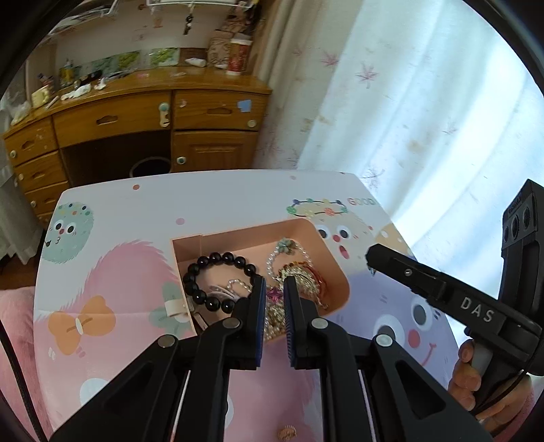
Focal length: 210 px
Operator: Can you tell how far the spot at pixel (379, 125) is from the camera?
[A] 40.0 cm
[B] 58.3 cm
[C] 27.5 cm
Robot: [A] 40.0 cm
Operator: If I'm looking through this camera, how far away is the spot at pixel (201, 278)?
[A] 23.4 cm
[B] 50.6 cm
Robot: [A] 23.4 cm
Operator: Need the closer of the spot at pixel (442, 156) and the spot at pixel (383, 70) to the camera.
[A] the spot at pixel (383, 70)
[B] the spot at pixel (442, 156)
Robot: [B] the spot at pixel (442, 156)
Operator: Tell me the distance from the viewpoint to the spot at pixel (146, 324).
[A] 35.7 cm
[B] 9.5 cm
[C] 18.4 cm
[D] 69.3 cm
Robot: [C] 18.4 cm
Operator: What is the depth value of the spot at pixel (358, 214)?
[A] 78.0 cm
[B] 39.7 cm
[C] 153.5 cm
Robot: [B] 39.7 cm
